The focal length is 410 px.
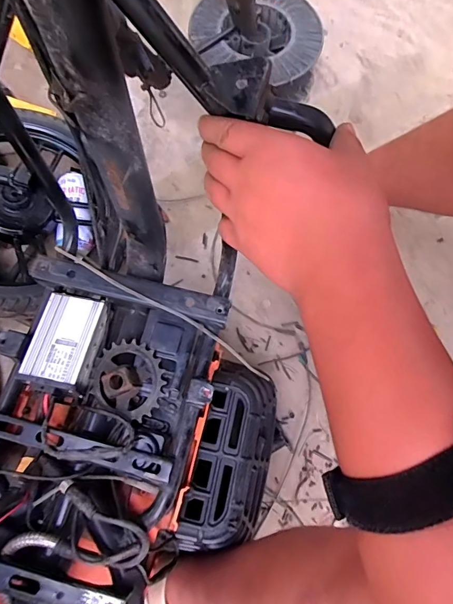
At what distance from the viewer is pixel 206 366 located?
1.481 ft

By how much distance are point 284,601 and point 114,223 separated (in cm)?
38.1

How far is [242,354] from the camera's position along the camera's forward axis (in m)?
0.726

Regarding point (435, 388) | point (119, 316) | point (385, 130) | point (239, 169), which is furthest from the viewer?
point (385, 130)

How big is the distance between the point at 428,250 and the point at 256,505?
22.53 inches

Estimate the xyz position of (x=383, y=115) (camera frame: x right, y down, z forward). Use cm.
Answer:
(34.4, -40.7, 89.5)

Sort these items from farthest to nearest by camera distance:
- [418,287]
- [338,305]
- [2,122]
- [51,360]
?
1. [418,287]
2. [51,360]
3. [2,122]
4. [338,305]

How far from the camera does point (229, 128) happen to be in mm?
259

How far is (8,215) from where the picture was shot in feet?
2.197

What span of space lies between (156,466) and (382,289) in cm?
31.3

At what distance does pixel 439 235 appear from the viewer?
0.804 metres

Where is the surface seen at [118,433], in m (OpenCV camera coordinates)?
(-0.115, 0.140, 0.435)

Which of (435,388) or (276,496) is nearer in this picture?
(435,388)

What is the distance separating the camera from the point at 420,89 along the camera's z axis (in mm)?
930

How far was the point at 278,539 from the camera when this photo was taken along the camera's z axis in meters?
0.390

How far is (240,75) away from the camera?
0.872 ft

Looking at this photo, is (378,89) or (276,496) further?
(378,89)

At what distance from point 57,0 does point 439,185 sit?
442 mm

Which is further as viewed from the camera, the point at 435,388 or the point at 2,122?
the point at 2,122

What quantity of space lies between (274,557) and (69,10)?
0.416m

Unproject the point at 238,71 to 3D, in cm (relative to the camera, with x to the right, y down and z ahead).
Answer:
(0.7, -14.9, 26.6)

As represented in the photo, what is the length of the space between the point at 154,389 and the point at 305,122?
11.66 inches

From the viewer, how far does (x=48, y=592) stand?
1.201 feet
